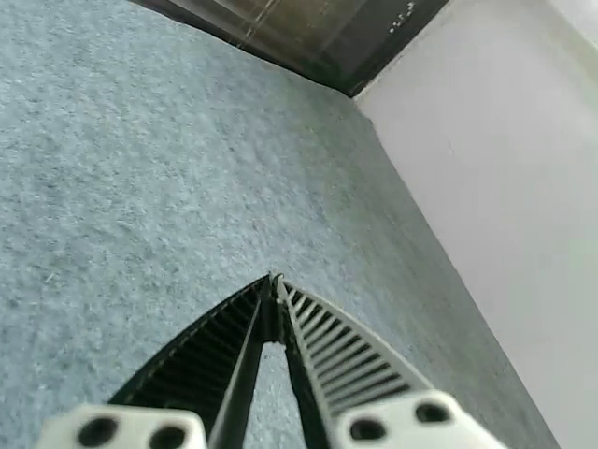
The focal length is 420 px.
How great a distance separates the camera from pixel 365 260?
0.378 meters

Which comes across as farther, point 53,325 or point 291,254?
point 291,254

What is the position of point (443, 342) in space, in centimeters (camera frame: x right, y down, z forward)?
(13.1, 10.7, 38.3)

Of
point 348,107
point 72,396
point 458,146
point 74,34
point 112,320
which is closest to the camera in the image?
point 72,396

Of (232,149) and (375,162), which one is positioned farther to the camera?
(375,162)

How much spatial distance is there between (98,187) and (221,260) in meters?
0.083

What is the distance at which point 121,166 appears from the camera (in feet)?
0.845

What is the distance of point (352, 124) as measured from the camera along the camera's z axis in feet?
1.781

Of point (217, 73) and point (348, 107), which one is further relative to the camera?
point (348, 107)

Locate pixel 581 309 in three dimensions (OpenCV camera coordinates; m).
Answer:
(0.280, 0.083, 0.417)

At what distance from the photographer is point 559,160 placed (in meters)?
0.436

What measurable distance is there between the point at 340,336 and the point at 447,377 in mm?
296

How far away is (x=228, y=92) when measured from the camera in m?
0.389

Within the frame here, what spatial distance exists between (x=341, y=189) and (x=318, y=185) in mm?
36

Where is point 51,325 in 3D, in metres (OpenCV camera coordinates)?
(-0.106, 0.044, 0.183)

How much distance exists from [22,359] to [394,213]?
1.251ft

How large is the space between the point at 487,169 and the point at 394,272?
0.610 ft

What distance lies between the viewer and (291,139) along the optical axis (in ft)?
1.363

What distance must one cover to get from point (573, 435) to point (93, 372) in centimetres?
45.2

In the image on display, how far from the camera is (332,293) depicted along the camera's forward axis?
1.051 feet

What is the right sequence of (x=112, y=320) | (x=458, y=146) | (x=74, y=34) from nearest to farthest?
(x=112, y=320), (x=74, y=34), (x=458, y=146)

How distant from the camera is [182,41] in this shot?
38.8cm

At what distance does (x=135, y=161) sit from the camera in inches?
10.53
